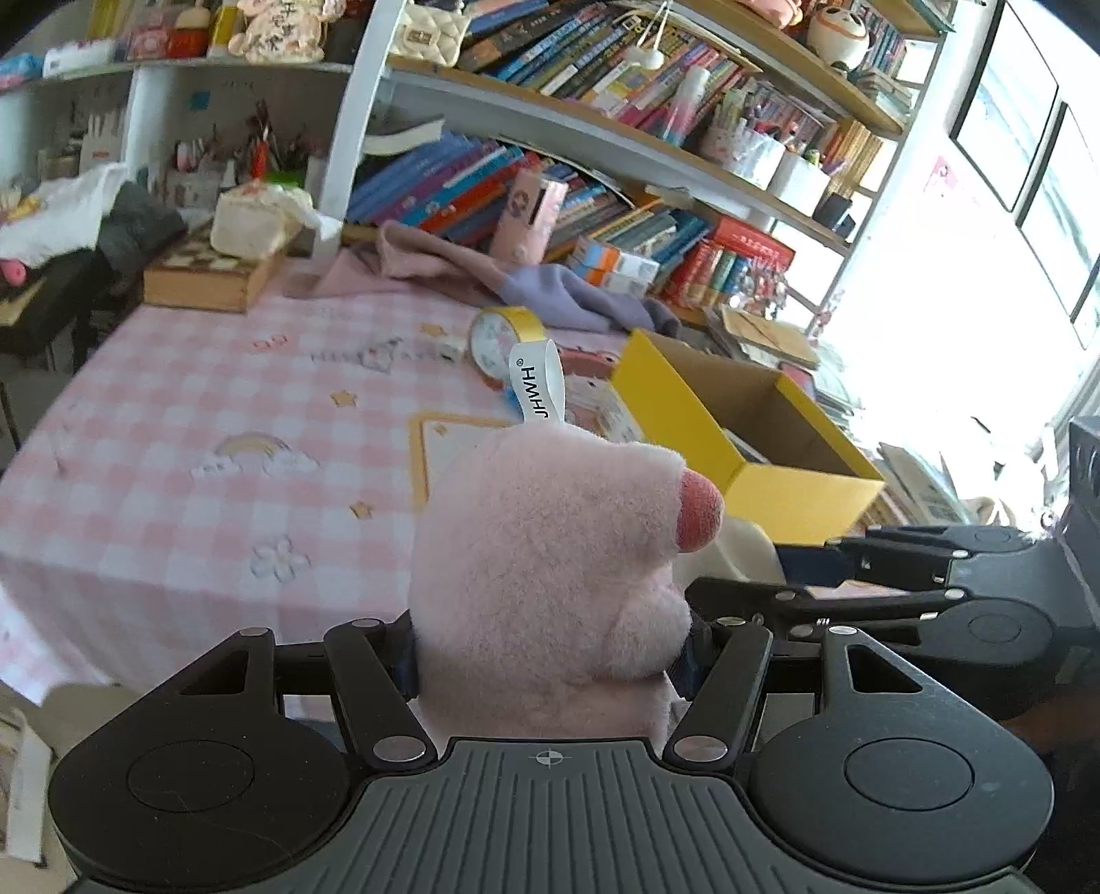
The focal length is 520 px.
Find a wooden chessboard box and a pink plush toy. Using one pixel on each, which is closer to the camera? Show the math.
Wooden chessboard box: at (196, 277), depth ≈ 45.6 cm
Pink plush toy: at (551, 619), depth ≈ 9.6 cm
Comparison: 9.6 < 45.6
Closer to the camera: pink plush toy
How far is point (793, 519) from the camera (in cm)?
44.9
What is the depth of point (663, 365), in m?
0.47
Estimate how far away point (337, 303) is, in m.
0.59
